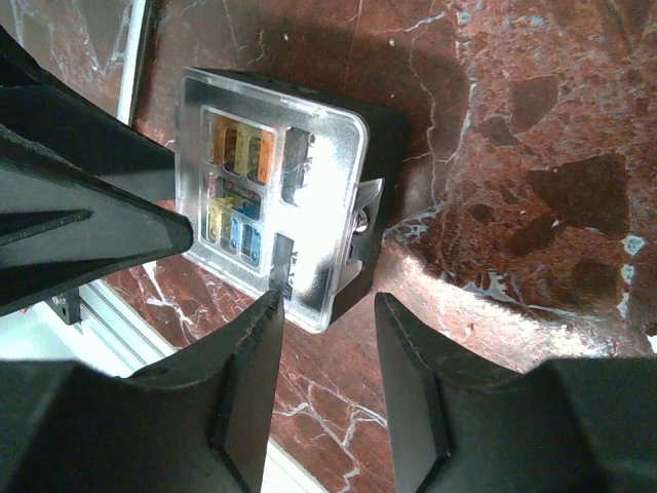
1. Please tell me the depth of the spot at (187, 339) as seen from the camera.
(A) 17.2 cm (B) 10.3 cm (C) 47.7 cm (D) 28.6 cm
D
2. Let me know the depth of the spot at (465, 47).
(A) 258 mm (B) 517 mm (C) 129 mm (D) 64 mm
C
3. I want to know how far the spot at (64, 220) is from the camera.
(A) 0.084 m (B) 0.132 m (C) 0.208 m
B
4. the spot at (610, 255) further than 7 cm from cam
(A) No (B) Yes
B
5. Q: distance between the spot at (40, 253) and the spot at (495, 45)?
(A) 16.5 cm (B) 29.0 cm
A
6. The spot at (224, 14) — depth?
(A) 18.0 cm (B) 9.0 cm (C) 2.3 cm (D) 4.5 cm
A
